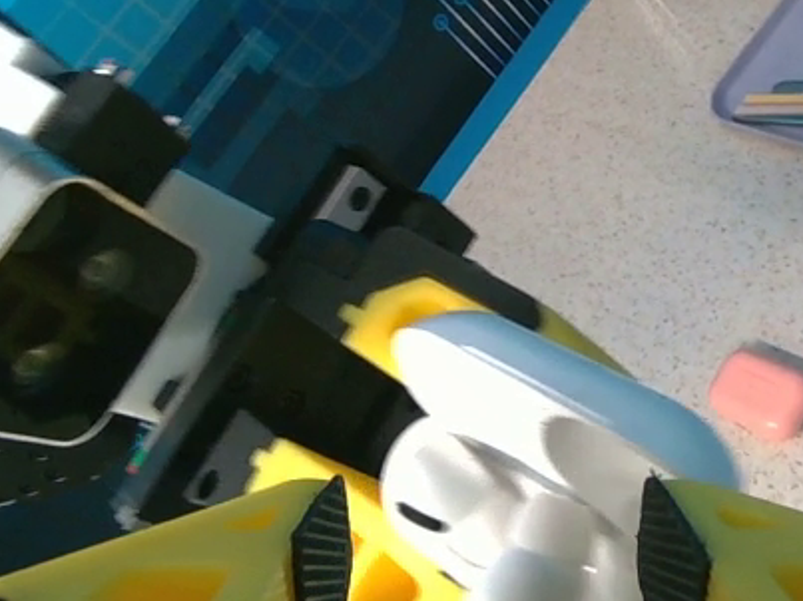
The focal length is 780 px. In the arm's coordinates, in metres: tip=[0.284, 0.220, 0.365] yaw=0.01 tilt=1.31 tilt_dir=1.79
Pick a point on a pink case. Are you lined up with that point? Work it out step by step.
Pink case: at (760, 393)
Spot straight below the gripper: (591, 571)
Gap right in the picture ≈ -0.059 m (measured in the arm's xy plane; from this camera angle, the point appears right of the landing spot)
Gap up in the picture ≈ 0.207 m
Picture right, in the arm's axes = (cos(yaw), sin(yaw)) = (cos(0.01), sin(0.01)) = (1.000, 0.010)
Picture up, in the arm's axes = (-sin(yaw), cos(yaw)) = (-0.010, 1.000)
Move = gap right × picture right + gap up × picture up = -0.059 × (1.000, 0.010) + 0.207 × (-0.010, 1.000) = (-0.061, 0.206) m
Target = tip + move = (0.284, 0.220) + (-0.061, 0.206) = (0.223, 0.426) m
Distance to move = √((-0.061)² + 0.206²) = 0.215 m
Lined up (within 0.02 m)? 0.215 ≥ 0.02, so no
